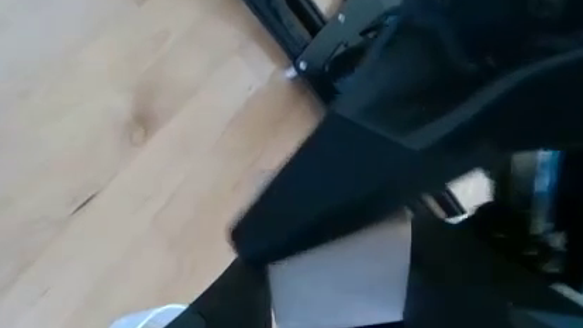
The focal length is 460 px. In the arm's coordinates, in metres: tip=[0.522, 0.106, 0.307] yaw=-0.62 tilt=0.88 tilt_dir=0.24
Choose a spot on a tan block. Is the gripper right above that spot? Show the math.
Tan block: pixel (338, 286)
Where the gripper would land: (330, 275)
Gap right in the picture ≈ -0.007 m
Gap up in the picture ≈ -0.004 m
Picture right, in the arm's axes = (cos(yaw), sin(yaw)) = (cos(-0.62), sin(-0.62)) = (0.814, -0.581)
Picture up, in the arm's axes = (-sin(yaw), cos(yaw)) = (0.581, 0.814)
Move = gap right * picture right + gap up * picture up = -0.007 * (0.814, -0.581) + (-0.004) * (0.581, 0.814) = (-0.008, 0.001) m
Goal = tip + move = (0.522, 0.106) + (-0.008, 0.001) = (0.514, 0.107) m
Length of the move = sqrt((-0.008)^2 + 0.001^2) = 0.008 m
Lined up (within 0.02 m)? 0.008 < 0.02, so yes
